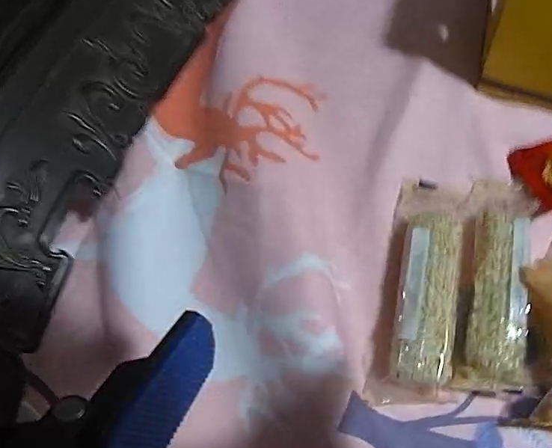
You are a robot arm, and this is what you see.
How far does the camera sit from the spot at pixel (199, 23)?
0.261 m

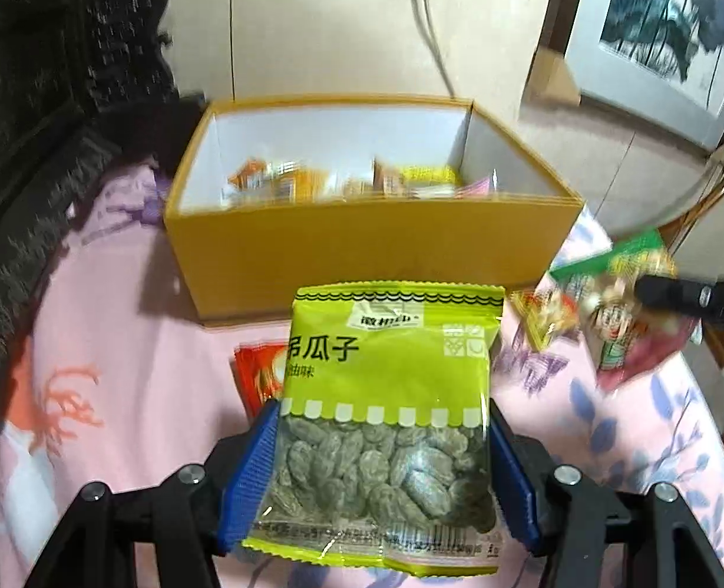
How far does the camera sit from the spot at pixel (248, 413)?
0.241 m

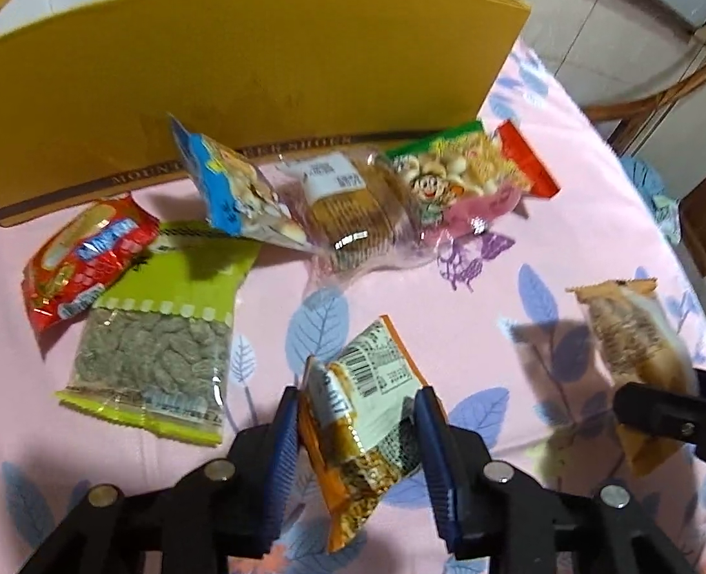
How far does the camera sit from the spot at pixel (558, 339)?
0.204 m

